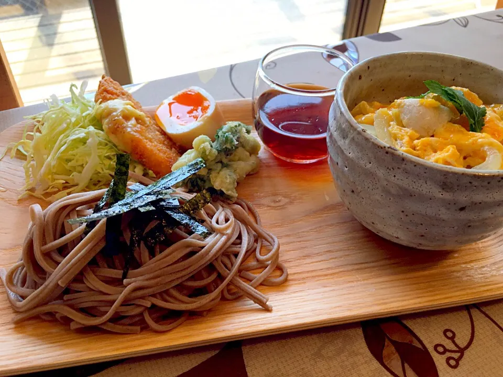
2 centimeters of clearance, enough for the soft-boiled egg half at (x=189, y=116)?
=> No.
2 centimeters of clearance, enough for the nori strip at (x=146, y=191)?
=> Yes.
Order the nori strip at (x=146, y=191) and the chicken piece at (x=134, y=128) by distance to the camera: which is closest?
=> nori strip
Estimate the camera's range to the green herb leaf at (x=459, y=104). I need it in cm. Digits only.
=> 36.7
What's the straight distance from the nori strip at (x=146, y=191) over to the green herb leaf at (x=459, y=104), in cm? Digits only.
=> 18.5
Can you tell how far the soft-boiled egg half at (x=189, y=116) is from the camera, in cm? Digits only.
=> 46.7
